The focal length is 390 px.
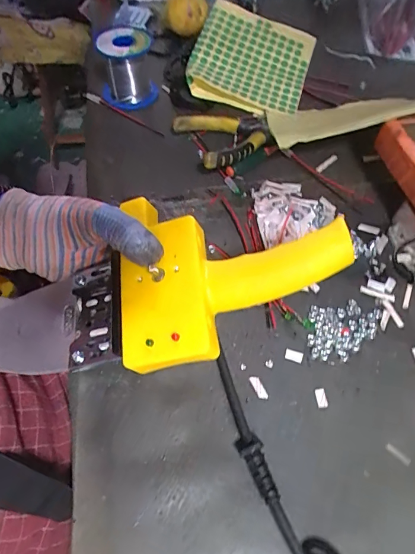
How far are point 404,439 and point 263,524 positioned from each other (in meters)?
0.121

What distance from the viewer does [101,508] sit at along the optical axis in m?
0.253

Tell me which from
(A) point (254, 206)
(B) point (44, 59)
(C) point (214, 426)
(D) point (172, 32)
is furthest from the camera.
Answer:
(B) point (44, 59)

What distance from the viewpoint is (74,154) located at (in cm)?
145.8

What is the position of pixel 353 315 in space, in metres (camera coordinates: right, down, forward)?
(0.125, 0.033, 0.331)

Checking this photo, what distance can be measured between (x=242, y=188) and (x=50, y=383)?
0.921 ft

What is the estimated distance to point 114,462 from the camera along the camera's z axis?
0.883 feet

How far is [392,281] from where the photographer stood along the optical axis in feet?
1.143

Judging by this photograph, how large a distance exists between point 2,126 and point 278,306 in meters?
1.704

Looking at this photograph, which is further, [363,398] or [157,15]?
[157,15]

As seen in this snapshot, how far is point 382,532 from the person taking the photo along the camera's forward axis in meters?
0.254

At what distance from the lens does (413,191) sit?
0.358 meters

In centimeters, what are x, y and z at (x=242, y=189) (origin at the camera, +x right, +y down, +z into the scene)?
(3.7, -9.3, 40.8)

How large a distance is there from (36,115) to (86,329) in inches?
64.96

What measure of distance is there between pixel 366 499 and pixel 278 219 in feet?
0.779

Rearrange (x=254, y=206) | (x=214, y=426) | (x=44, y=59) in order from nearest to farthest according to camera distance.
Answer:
1. (x=214, y=426)
2. (x=254, y=206)
3. (x=44, y=59)

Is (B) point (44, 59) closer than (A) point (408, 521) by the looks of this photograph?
No

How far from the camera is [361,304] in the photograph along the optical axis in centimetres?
33.8

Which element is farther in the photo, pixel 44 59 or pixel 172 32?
pixel 44 59

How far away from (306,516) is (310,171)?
1.055ft

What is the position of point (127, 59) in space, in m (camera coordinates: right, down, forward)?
(-0.090, -0.245, 0.434)

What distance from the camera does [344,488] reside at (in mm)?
268

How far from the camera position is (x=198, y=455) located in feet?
0.892
